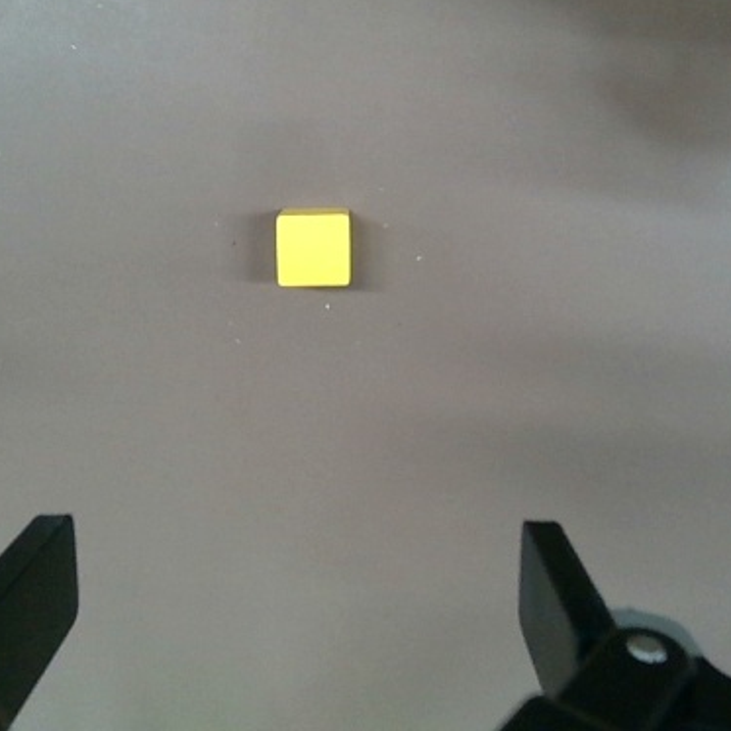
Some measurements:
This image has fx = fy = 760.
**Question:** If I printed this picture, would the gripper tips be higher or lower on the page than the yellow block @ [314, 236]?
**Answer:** Lower.

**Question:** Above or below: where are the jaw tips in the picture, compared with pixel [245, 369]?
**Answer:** Below.

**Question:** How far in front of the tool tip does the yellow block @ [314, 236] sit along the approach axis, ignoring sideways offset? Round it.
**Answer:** Roughly 37 cm.

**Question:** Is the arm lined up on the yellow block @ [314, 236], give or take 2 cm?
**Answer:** No.

